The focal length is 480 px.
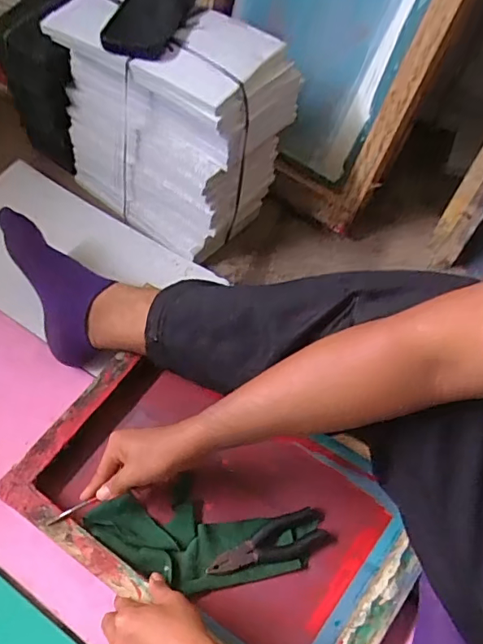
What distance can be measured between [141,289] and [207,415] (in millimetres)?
229

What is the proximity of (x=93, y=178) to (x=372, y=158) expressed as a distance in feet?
1.40

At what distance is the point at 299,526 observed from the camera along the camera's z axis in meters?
0.56

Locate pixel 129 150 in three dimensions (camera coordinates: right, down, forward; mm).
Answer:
(-173, -227, 779)

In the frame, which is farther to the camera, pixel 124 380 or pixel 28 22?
pixel 28 22

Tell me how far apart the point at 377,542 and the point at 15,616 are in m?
0.45

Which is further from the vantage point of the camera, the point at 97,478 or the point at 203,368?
the point at 203,368

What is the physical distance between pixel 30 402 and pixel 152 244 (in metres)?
0.32

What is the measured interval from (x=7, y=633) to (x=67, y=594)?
0.08m

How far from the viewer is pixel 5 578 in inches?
19.57

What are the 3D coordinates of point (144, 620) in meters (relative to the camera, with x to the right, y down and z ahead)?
(-0.095, 0.296, 0.410)

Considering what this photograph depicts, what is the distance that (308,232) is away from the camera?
33.70 inches

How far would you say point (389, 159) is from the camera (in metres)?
0.79

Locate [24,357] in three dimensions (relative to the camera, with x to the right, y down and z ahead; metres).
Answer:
(-0.313, 0.057, 0.665)

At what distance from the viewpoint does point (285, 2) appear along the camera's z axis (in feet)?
3.39

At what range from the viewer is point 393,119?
0.77 m

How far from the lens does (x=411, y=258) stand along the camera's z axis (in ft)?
2.79

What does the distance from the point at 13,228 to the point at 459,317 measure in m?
0.57

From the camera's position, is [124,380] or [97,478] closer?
[97,478]

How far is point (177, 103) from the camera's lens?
0.67 meters

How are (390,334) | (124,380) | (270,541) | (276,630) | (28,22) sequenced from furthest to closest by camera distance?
1. (28,22)
2. (124,380)
3. (270,541)
4. (276,630)
5. (390,334)

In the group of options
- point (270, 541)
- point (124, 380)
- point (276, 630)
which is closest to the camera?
point (276, 630)

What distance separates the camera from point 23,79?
32.23 inches
